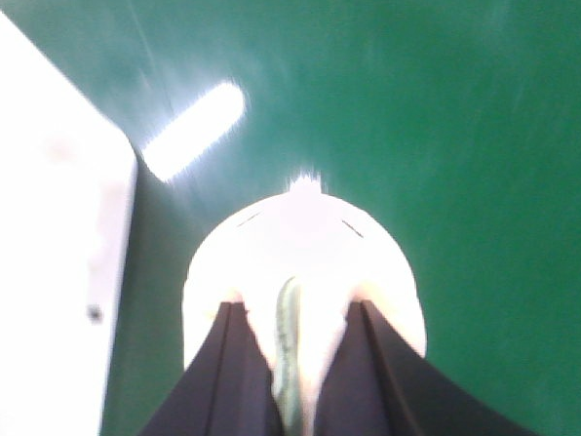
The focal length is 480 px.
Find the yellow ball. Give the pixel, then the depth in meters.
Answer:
[305,234], 0.120 meters

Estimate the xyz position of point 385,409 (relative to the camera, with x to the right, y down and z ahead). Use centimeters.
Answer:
(1.6, 3.1, 8.0)

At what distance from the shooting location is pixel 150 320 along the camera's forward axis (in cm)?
26.2

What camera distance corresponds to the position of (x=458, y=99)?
279 millimetres

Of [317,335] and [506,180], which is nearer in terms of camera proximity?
[317,335]

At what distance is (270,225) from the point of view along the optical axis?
0.395 ft

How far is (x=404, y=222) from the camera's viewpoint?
262 mm

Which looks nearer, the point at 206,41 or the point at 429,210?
the point at 429,210

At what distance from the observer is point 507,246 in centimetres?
25.0

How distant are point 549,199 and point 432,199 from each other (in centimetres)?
5.9

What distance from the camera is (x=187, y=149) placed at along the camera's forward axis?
293 millimetres

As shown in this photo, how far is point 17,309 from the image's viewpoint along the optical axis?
0.254m

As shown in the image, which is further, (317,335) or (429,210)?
(429,210)

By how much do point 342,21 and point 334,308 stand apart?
24.7 cm

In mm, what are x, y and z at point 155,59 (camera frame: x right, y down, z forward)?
(-88, -103, 315)

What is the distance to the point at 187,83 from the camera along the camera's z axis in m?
0.307

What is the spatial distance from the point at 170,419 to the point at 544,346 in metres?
0.213

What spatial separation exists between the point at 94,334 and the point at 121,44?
18.8 cm
